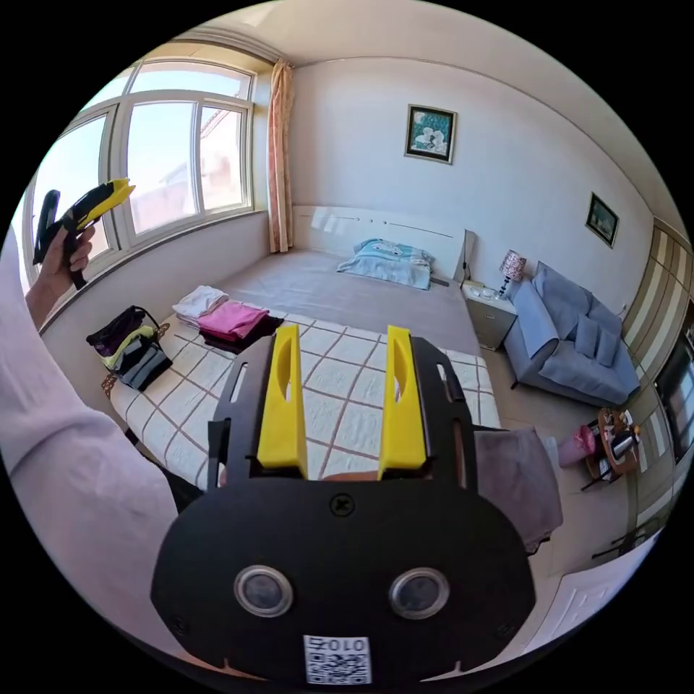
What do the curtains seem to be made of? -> They seem to be made of fabric.
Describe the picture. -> A fisheye view of a bright bedroom shows a black and yellow gripper in front of a bed with folded clothes on a checked cover, with a window on the left and a sofa on the right.
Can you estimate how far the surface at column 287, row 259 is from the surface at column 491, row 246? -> 235 cm
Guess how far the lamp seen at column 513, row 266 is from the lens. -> 163 cm
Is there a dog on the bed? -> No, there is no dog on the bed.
